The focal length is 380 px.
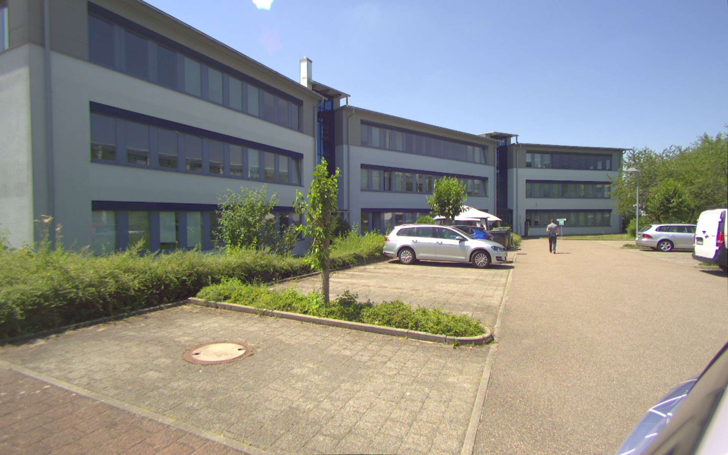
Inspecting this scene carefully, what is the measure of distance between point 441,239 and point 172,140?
452 inches

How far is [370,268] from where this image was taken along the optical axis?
12.2 meters

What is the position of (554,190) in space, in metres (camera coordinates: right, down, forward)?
(22.05, -3.61, 42.59)

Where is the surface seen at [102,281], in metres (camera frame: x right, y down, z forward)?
(-3.82, 0.83, 5.62)

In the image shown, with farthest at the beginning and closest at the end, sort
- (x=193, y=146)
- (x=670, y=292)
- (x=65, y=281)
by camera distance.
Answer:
(x=193, y=146)
(x=670, y=292)
(x=65, y=281)

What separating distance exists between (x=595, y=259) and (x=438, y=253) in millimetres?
6782

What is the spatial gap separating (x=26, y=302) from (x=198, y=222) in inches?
493

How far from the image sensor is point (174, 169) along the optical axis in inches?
614

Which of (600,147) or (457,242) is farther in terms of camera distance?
(600,147)

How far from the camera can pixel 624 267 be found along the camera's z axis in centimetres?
1231

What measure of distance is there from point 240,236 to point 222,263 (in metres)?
2.20

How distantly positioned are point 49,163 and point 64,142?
85 centimetres

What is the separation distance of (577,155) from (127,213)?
45.3 metres

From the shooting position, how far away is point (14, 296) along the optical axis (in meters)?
4.44

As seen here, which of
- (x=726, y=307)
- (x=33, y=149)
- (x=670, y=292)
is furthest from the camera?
(x=33, y=149)

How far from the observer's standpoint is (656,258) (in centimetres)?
1536

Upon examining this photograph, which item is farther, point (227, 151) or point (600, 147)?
point (600, 147)

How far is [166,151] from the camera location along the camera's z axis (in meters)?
15.3

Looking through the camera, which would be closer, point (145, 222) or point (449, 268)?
point (449, 268)

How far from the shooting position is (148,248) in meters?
14.6

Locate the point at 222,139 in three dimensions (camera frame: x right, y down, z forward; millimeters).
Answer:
(-6472, -3826, 17847)

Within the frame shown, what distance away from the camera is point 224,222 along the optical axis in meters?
10.7

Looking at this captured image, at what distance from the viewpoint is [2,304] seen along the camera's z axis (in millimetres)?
4331
